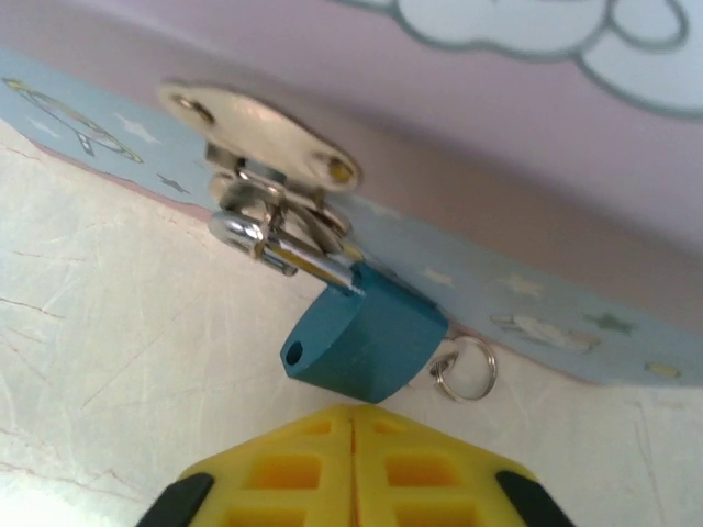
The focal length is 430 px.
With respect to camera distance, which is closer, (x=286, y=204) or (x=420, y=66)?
(x=420, y=66)

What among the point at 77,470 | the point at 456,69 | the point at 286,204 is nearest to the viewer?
the point at 456,69

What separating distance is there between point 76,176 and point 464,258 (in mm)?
102

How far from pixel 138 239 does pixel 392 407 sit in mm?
74

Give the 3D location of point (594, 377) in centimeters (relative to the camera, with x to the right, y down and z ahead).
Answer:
(5.7, 2.6, 9.8)

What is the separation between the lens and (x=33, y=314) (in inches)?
4.00

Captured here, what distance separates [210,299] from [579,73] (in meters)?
0.09

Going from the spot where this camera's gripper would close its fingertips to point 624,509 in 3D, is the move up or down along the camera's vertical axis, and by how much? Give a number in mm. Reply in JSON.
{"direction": "down", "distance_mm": 21}

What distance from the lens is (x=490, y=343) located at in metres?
0.10

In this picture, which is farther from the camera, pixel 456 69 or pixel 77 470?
pixel 77 470

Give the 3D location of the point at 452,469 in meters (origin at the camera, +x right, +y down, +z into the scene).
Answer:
(0.017, 0.033, 0.068)

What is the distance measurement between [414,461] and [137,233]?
0.275 feet

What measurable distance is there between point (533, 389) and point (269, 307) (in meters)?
0.07

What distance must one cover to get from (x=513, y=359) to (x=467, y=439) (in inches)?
0.87

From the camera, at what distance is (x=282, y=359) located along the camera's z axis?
9.1 centimetres

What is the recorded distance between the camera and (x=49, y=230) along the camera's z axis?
0.11m

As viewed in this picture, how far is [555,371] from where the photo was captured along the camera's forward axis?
104mm

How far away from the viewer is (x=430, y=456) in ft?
0.23

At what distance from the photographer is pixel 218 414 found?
98 millimetres

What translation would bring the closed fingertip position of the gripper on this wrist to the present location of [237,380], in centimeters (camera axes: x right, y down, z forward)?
(-2.7, -0.8, 0.7)

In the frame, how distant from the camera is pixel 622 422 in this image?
0.10 m

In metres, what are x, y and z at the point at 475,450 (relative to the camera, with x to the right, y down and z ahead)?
(0.021, 0.030, 0.070)

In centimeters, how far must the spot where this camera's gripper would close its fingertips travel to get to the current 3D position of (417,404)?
1.7

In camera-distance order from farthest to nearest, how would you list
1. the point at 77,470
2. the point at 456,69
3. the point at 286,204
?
1. the point at 77,470
2. the point at 286,204
3. the point at 456,69

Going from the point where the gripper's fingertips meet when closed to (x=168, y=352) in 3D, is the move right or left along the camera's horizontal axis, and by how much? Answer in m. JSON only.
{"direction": "left", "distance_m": 0.043}

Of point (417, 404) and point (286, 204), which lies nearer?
point (286, 204)

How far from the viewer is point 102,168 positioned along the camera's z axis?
0.10 meters
